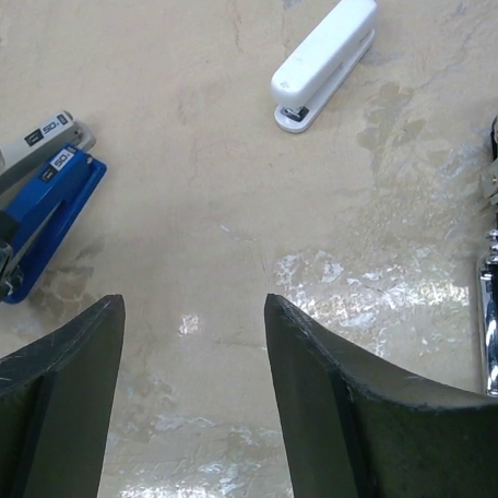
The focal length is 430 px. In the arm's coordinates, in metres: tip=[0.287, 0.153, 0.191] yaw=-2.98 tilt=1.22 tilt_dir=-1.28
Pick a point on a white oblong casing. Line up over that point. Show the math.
White oblong casing: at (305, 82)
Where the gripper would land: (276, 352)
Error right in the picture ~ 0.041 m
Error up in the picture ~ 0.176 m
Picture right, in the arm's axes = (cos(yaw), sin(yaw)) = (cos(-2.98), sin(-2.98)) = (-0.987, -0.161)
Picture up, in the arm's axes = (-sin(yaw), cos(yaw)) = (0.161, -0.987)
Move = error right * picture right + error up * picture up = 0.041 * (-0.987, -0.161) + 0.176 * (0.161, -0.987) = (-0.012, -0.180) m
Target = tip + move = (0.287, 0.153) + (-0.012, -0.180) = (0.275, -0.027) m
Length of the move = sqrt((-0.012)**2 + (-0.180)**2) = 0.180 m
Already lined up (within 0.02 m)? 0.180 >= 0.02, so no
